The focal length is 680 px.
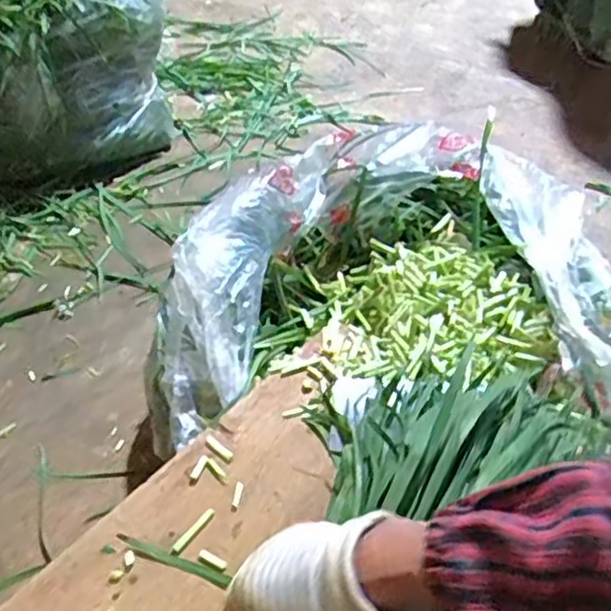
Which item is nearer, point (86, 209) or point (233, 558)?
point (233, 558)

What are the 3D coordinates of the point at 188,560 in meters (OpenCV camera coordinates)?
(-0.088, 0.190, 0.509)

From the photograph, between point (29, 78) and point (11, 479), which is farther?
point (29, 78)

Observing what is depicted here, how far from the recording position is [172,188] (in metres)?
1.294

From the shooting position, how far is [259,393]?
623mm

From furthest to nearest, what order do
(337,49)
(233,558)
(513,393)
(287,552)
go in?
(337,49) → (513,393) → (233,558) → (287,552)

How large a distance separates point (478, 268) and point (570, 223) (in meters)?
0.101

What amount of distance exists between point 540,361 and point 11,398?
72.1 cm

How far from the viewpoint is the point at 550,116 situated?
4.956ft

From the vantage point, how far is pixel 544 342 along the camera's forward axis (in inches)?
25.31

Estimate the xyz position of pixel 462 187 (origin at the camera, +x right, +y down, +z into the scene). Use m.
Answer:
(0.193, -0.145, 0.827)

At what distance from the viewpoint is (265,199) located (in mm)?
779

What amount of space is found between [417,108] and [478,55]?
0.312 m

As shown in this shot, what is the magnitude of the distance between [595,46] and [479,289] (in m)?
1.278

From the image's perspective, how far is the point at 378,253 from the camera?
2.537ft

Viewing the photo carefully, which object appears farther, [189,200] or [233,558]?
[189,200]

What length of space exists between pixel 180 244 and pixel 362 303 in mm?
209

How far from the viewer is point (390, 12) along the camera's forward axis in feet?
6.363

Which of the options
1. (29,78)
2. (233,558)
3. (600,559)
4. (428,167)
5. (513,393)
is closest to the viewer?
(600,559)

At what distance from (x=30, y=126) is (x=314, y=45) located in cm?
83.9

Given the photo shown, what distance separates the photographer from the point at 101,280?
112.8cm

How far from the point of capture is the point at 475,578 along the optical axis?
31.7 centimetres

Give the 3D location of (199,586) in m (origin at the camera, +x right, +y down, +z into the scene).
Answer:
(-0.077, 0.203, 0.493)
